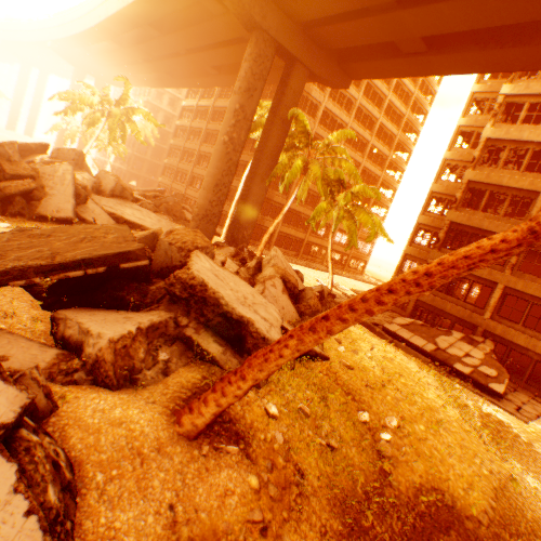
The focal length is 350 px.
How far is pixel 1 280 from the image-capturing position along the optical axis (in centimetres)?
613

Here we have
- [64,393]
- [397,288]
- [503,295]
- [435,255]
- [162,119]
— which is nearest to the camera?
[397,288]

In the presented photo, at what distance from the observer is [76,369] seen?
232 inches

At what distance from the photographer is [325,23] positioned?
20.2 m

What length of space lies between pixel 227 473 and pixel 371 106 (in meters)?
46.8

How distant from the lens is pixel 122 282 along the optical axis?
28.4ft

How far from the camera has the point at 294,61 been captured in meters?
22.5

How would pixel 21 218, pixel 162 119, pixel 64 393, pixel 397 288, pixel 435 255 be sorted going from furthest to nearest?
pixel 162 119, pixel 435 255, pixel 21 218, pixel 64 393, pixel 397 288

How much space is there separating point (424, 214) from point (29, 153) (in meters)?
30.1

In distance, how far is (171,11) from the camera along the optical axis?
86.8 ft

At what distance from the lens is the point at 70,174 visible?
1761 cm

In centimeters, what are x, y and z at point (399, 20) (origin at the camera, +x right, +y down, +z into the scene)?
(650, -1247, 1687)

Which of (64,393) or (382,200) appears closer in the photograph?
(64,393)

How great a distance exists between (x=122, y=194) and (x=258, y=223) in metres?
18.5

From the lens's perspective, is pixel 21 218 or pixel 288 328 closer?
pixel 288 328

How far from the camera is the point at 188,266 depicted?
7944mm

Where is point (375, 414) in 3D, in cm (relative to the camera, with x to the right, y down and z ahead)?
(298, 404, 941)

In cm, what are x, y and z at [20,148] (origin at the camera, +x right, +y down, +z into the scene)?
(-1525, -746, 2281)

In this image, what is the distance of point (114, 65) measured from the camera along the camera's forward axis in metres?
50.9

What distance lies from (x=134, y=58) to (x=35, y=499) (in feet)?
163

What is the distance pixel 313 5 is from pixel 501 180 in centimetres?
1550

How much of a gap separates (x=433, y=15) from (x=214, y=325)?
17.6 meters
